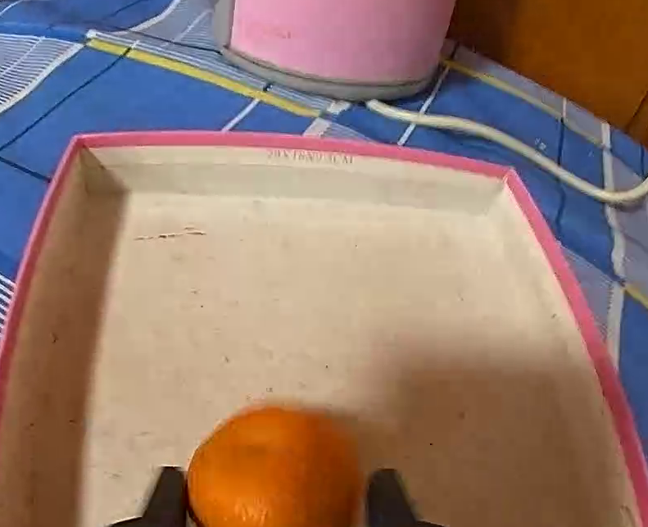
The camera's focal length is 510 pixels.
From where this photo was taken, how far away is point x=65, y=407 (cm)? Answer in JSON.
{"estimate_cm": 12.8}

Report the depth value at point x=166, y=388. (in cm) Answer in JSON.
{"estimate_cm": 14.2}

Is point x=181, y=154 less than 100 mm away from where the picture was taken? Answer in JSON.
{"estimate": false}

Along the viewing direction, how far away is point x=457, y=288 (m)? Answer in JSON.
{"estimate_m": 0.195}

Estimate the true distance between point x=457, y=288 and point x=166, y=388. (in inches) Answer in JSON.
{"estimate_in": 4.6}

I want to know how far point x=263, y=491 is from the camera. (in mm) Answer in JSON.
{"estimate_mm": 92}

